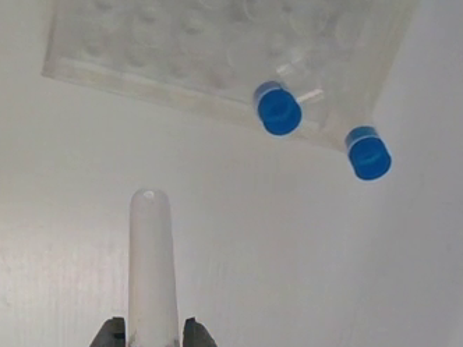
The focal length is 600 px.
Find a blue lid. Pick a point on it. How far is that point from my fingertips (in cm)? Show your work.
Where the fingertips would meet: at (156, 330), depth ~ 14.9 cm
Blue lid: at (368, 153), depth ~ 20.0 cm
Forward = object depth - fingertip depth = 20.0 - 14.9 = 5.1 cm
Right of the fingertips ~ 7.0 cm
Down from the fingertips ~ -5.3 cm
Distance = sqrt(forward**2 + right**2 + down**2) = sqrt(5.1**2 + 7.0**2 + (-5.3)**2) = 10.2 cm
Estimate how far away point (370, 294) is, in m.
0.330
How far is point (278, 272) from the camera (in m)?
0.319
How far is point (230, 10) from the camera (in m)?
0.253
